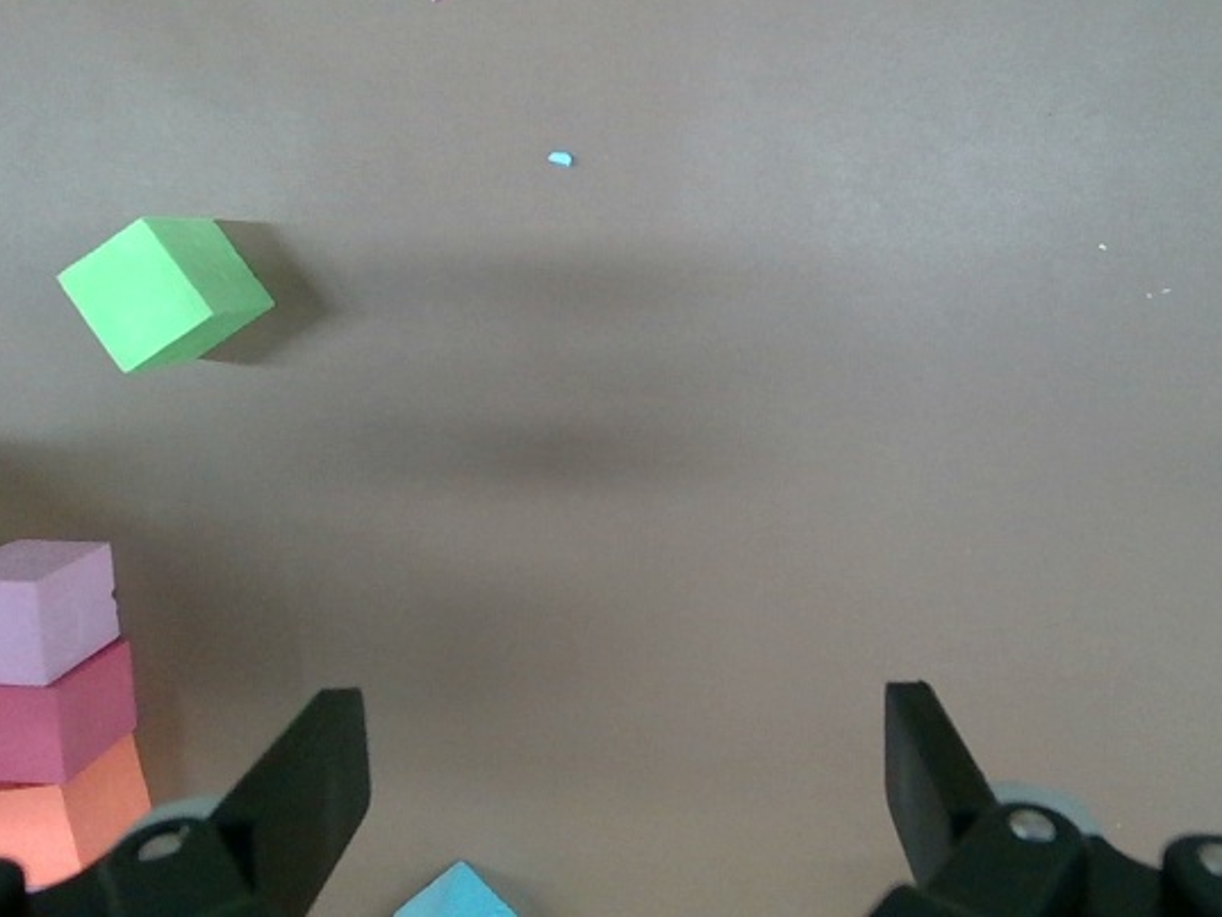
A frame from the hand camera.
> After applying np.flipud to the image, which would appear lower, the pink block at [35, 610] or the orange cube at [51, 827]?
the pink block
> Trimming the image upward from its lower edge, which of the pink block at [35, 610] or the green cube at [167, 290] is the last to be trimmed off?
the green cube
